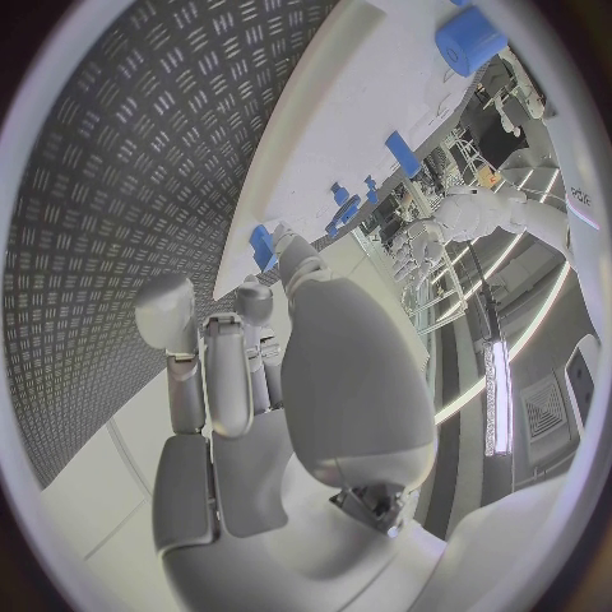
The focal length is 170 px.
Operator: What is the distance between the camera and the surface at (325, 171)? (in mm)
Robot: The distance from the camera to the surface at (325, 171) is 104 millimeters.
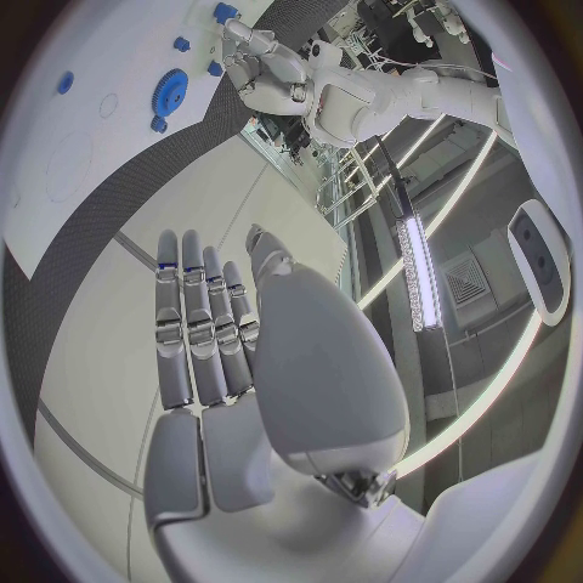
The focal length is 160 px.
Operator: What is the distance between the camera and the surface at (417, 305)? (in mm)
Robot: The distance from the camera to the surface at (417, 305) is 492 millimeters.
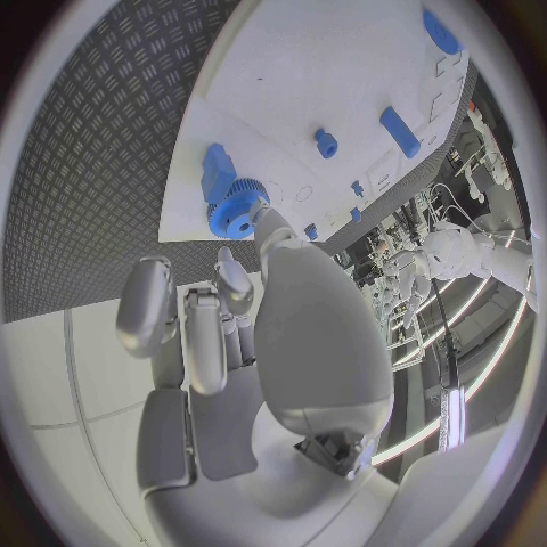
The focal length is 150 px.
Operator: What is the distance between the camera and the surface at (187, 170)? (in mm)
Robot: The distance from the camera to the surface at (187, 170) is 87 millimeters.
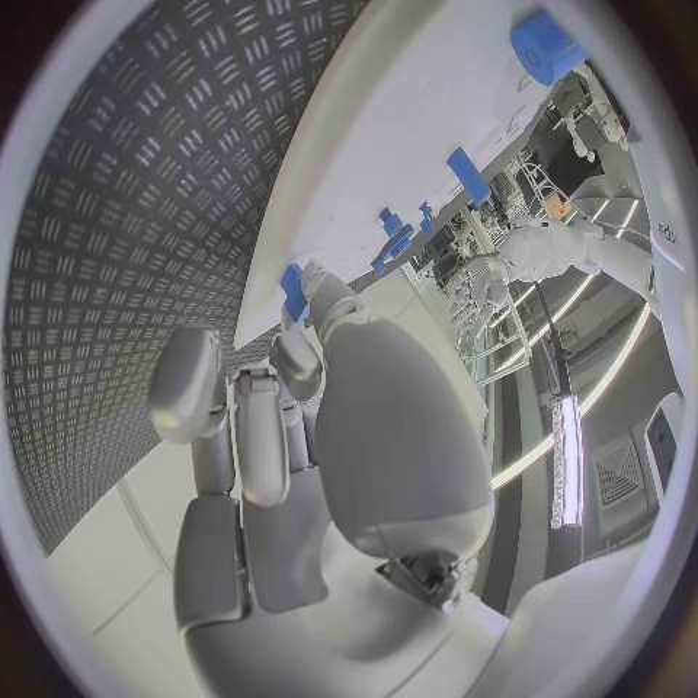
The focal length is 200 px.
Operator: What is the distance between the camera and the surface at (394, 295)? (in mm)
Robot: The distance from the camera to the surface at (394, 295) is 1447 millimeters.
